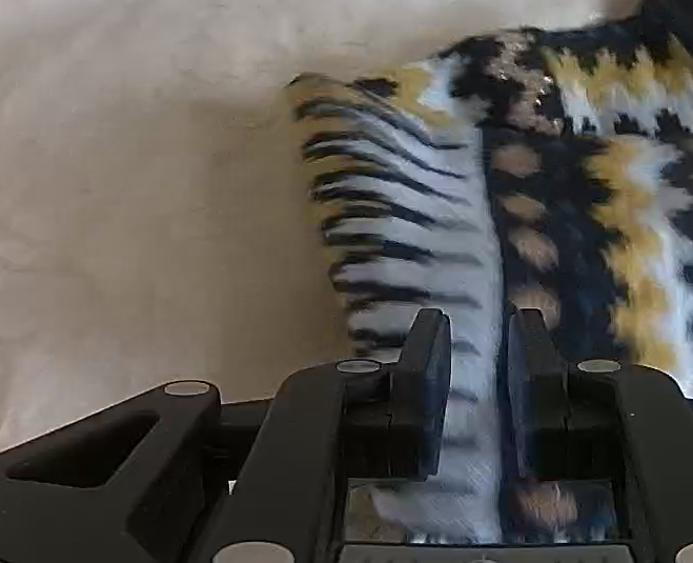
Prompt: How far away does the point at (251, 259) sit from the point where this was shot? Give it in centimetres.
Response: 22.0 cm

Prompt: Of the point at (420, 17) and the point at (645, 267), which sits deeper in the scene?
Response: the point at (420, 17)

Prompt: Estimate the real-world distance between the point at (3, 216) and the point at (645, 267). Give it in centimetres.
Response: 19.3 cm

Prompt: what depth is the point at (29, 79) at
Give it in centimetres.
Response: 24.9 cm

